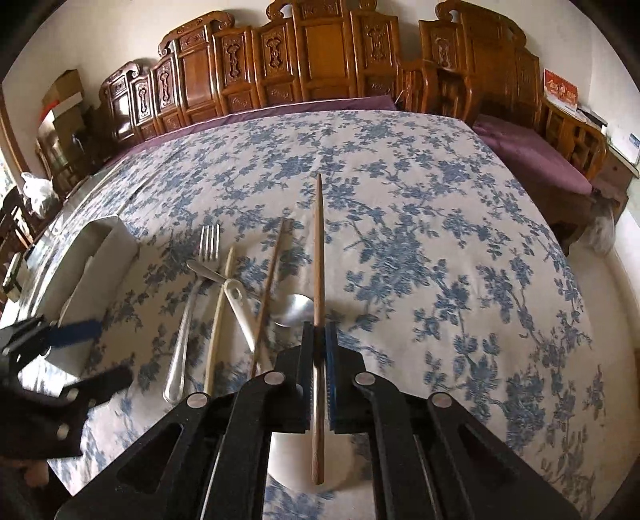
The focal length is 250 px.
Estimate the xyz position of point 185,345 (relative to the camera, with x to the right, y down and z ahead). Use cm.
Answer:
(-11.3, 6.4, 18.1)

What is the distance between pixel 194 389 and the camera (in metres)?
0.158

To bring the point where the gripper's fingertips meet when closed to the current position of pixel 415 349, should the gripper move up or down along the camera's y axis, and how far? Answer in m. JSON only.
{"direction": "down", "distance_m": 0.021}

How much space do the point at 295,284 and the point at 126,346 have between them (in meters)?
0.187

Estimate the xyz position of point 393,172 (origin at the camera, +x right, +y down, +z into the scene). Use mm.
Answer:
(100, -131, 302)

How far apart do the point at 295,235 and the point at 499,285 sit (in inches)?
8.01

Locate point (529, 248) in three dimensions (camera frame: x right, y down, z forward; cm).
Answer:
(23.7, -2.5, 20.1)

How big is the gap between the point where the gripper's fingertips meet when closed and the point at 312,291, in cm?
7.6

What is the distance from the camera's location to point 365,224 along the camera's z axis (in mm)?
244

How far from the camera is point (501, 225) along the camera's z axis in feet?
0.740

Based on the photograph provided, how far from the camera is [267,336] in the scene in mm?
182

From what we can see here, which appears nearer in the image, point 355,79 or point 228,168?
point 228,168

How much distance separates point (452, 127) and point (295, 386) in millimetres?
570

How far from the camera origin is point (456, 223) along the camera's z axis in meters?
0.232

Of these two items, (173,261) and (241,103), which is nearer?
(173,261)

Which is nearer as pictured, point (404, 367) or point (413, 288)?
point (404, 367)

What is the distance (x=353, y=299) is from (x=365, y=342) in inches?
1.45

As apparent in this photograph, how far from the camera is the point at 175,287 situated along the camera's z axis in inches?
8.70

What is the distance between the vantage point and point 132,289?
0.228m

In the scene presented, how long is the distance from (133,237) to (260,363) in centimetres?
25.4

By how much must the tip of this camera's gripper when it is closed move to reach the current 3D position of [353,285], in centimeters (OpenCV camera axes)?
(2.8, -2.4, 7.2)

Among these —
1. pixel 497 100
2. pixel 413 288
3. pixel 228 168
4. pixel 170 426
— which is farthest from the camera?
pixel 497 100

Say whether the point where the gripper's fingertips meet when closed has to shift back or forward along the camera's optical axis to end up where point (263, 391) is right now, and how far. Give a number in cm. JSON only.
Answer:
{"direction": "back", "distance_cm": 5.7}

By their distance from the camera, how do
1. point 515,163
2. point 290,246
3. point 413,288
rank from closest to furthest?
point 413,288
point 290,246
point 515,163

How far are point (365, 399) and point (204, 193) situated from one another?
1.140ft

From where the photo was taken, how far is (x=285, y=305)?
0.645 ft

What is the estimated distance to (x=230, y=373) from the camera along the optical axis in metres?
0.165
